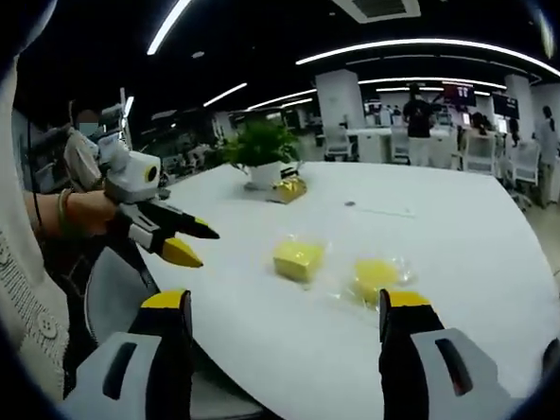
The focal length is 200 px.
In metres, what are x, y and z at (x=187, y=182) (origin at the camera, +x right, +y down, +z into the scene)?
(-0.843, -0.251, 1.680)

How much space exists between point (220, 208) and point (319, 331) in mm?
702

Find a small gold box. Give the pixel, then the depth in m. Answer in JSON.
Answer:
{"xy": [288, 189], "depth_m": 0.768}

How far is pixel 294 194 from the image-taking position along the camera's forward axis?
78.6cm

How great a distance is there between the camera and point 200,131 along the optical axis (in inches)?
192.09

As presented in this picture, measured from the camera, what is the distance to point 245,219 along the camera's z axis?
707mm

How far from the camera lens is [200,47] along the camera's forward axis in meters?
2.479

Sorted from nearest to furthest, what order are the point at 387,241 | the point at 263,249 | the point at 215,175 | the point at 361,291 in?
the point at 361,291, the point at 387,241, the point at 263,249, the point at 215,175

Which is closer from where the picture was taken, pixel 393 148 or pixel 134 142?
pixel 393 148

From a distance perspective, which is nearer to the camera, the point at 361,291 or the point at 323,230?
the point at 361,291

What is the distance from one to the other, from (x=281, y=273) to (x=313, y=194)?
0.458 meters

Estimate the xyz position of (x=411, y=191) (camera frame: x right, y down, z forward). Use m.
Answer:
(0.501, -0.068, 0.646)

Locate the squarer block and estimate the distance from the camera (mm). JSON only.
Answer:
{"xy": [298, 259], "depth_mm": 387}

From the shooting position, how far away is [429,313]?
0.065 meters

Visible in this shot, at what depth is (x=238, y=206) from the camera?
84.5cm

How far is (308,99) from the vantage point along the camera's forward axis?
191.92 inches

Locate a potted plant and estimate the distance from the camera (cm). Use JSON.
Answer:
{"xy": [263, 151], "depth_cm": 85.3}

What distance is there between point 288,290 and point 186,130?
5.500m

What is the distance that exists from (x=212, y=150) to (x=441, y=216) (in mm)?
5486

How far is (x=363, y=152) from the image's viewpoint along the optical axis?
301.7 cm
